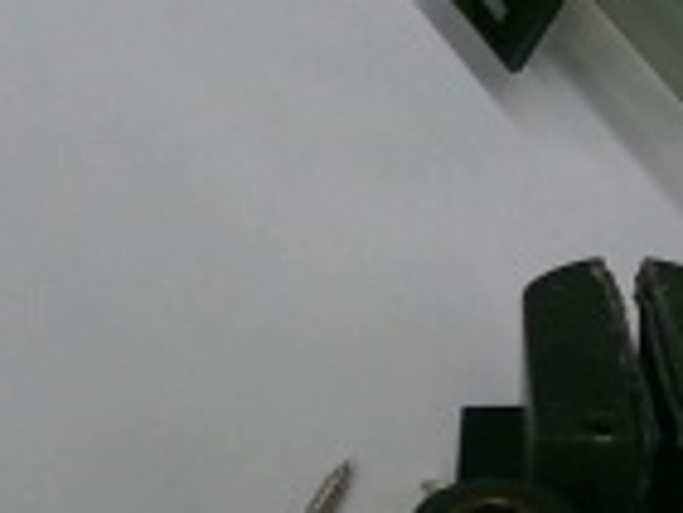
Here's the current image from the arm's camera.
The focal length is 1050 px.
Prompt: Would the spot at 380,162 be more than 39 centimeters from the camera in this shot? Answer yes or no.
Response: no

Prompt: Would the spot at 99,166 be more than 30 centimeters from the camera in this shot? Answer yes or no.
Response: no

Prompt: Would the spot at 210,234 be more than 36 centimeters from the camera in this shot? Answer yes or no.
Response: no

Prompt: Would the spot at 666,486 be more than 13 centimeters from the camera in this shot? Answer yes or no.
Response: no

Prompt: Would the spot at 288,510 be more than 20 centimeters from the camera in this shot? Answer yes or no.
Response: no

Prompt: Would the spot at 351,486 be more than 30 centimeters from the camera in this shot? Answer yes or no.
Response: no

